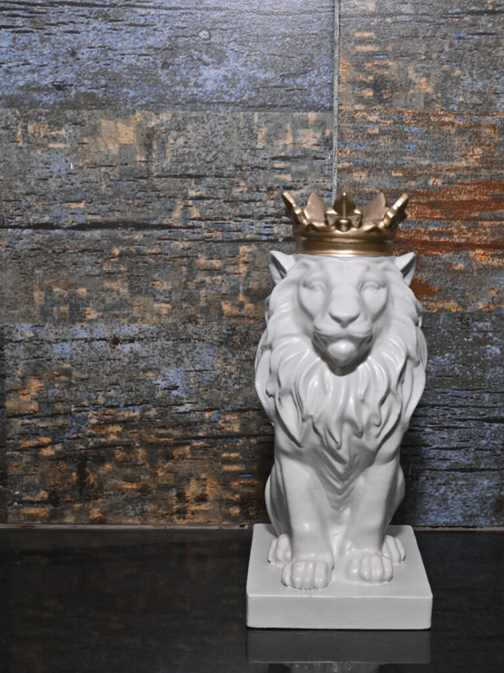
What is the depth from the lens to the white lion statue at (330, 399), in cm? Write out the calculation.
Edge pixels: (321, 255), (321, 589)
Real size across the line of sight ≈ 18.1 cm
Apparent size = 589 − 255 = 334 px
Focal length ≈ 1200 px
Distance from the camera = focal length × real size ÷ apparent size = 1200 × 18.1 ÷ 334 = 65.0 cm
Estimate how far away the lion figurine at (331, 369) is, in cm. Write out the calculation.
Edge pixels: (315, 194), (315, 588)
Real size across the line of sight ≈ 21.4 cm
Apparent size = 588 − 194 = 394 px
Distance from the camera = focal length × real size ÷ apparent size = 1200 × 21.4 ÷ 394 = 65.2 cm
